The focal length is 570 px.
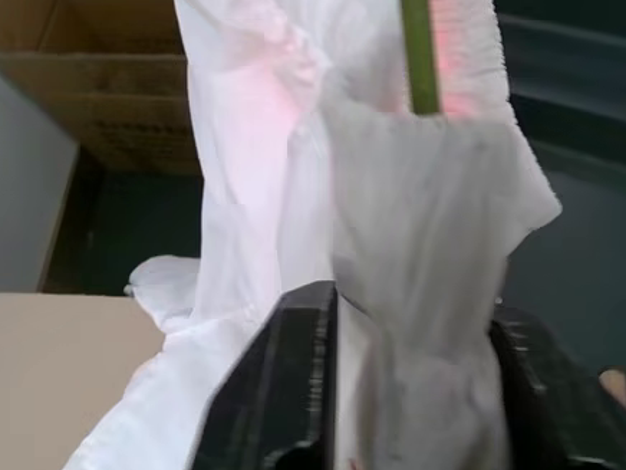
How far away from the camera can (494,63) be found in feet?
0.30

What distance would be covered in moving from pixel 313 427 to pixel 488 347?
25mm

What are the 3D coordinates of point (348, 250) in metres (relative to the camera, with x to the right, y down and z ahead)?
(0.004, 0.002, 0.071)

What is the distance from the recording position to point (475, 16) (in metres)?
0.09

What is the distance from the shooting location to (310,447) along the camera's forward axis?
0.06m

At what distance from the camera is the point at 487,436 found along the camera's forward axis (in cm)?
6.5

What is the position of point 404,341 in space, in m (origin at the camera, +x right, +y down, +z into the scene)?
(0.011, 0.013, 0.067)

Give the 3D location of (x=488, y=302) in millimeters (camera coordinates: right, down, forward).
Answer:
(22, 8, 69)

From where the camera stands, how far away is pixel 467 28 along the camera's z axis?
91 mm

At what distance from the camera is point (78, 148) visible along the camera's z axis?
1176 millimetres

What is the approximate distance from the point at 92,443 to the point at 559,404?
0.29 m

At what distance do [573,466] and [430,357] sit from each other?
19mm

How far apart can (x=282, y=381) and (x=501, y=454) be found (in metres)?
0.03

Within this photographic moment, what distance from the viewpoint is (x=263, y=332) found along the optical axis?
0.07 meters

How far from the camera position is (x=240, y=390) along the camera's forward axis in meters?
0.06

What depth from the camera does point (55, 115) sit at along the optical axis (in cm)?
111.1
